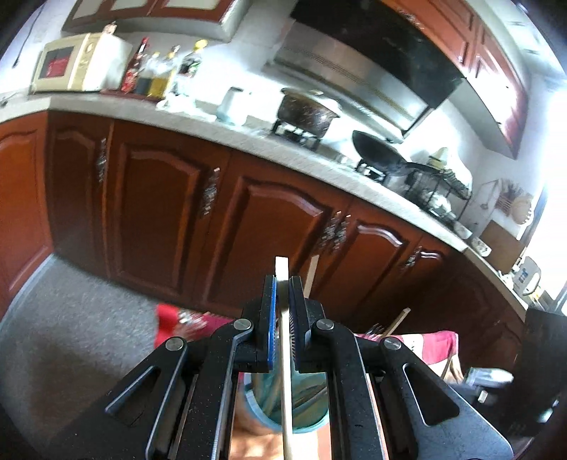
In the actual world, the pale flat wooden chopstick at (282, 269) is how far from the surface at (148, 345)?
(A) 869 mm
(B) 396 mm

(A) 869 mm

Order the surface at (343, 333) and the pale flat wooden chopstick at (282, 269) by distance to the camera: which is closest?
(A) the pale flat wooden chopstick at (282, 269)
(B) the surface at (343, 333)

(B) the surface at (343, 333)

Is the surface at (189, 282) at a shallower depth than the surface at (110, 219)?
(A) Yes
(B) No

(B) No

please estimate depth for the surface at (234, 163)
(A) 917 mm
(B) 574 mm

(B) 574 mm

